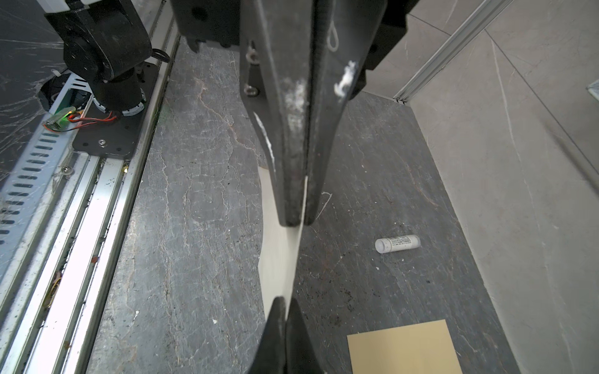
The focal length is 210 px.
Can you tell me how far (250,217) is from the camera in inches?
13.63

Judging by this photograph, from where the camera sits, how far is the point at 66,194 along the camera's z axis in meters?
0.27

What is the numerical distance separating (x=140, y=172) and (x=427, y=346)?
21.46 inches

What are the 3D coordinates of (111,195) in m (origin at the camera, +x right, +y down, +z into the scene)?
(-0.243, 0.010, 0.291)

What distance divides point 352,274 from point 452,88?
0.61 m

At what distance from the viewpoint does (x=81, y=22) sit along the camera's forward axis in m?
0.22

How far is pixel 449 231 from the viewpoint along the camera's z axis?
1.662ft

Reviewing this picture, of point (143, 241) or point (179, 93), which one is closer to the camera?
point (143, 241)

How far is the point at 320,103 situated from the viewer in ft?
0.24

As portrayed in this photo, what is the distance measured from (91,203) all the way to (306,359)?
34.6 centimetres

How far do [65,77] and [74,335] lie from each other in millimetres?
359

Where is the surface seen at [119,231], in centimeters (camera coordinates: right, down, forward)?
(-22.1, 5.5, 28.0)

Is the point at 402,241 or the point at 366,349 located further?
the point at 402,241

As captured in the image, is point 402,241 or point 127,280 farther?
point 402,241

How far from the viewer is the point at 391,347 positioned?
33.6 cm

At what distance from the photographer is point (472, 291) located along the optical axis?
449mm

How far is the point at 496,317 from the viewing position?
44.3 centimetres

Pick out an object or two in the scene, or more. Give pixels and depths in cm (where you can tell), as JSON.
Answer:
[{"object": "white glue stick", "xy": [397, 243], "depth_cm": 40.0}, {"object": "letter", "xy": [278, 259]}, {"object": "envelope", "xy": [401, 346], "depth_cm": 34.4}]
